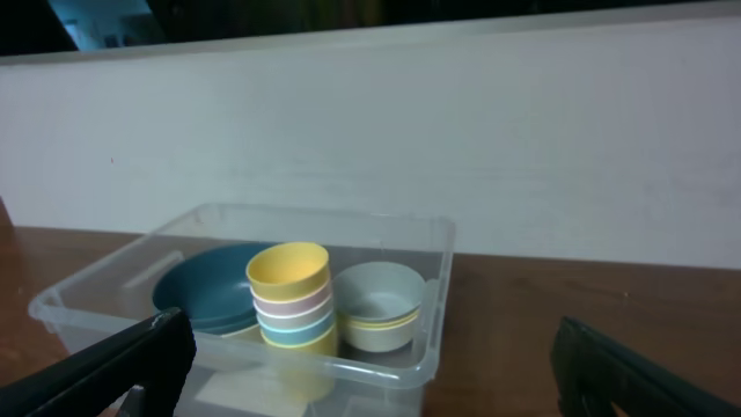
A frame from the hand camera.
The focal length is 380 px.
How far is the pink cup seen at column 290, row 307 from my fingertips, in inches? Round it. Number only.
9
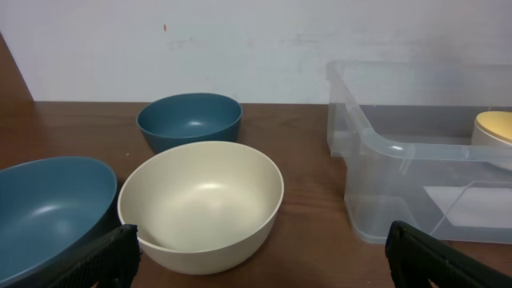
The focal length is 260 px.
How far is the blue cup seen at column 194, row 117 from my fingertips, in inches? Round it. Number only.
16
